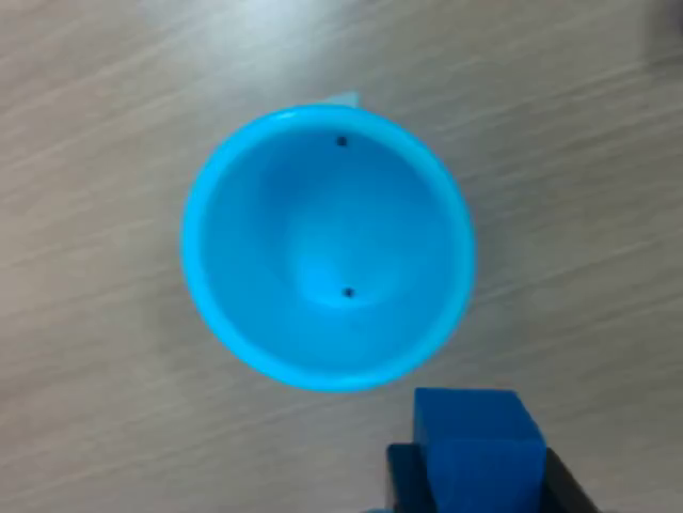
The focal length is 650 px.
What's the camera depth reading for the spot at pixel (x=298, y=385)? Give it in cm. Number only.
=> 23.3
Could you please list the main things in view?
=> A blue cup-like container, a blue block, black gripper parts and a wood-grain surface.
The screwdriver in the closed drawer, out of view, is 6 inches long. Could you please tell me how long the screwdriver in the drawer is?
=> 6 inches
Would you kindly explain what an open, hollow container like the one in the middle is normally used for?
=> It is normally used for holding things.
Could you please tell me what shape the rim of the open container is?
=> The rim of the container is round.
Which one is closer up, the spot at pixel (x=414, y=77) or the spot at pixel (x=37, y=263)?
=> spot at pixel (x=414, y=77)
i need the depth for the blue bin near (x=321, y=213)
Give it in cm. Number only.
=> 28.8
